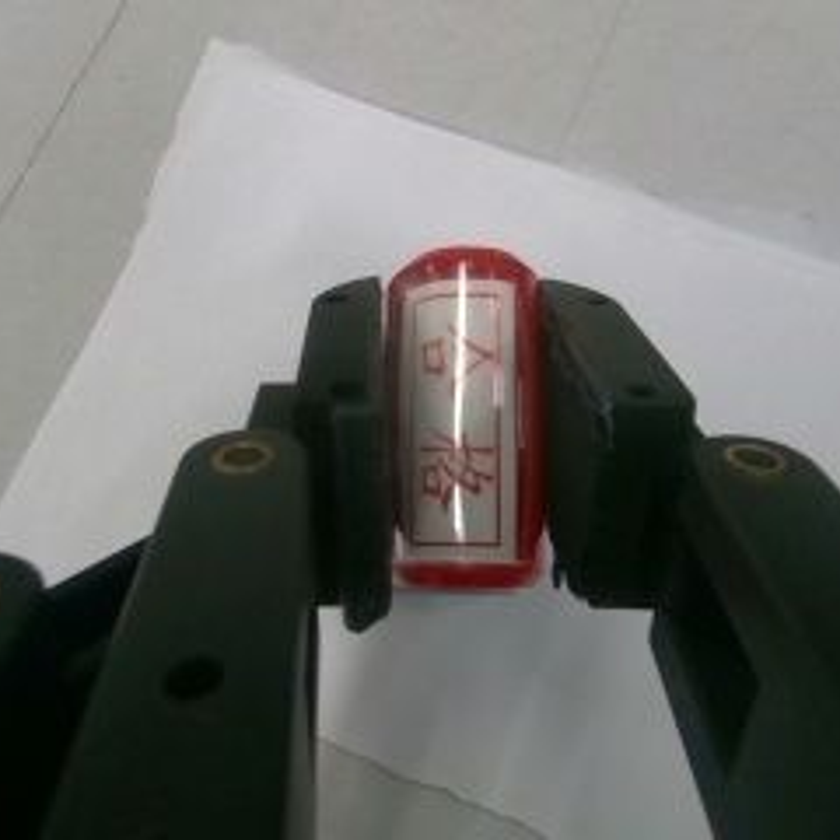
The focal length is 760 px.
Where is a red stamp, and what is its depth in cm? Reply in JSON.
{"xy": [463, 421], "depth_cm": 10.4}
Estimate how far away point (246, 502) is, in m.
0.073
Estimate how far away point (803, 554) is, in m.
0.066
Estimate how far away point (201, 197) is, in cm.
14.3
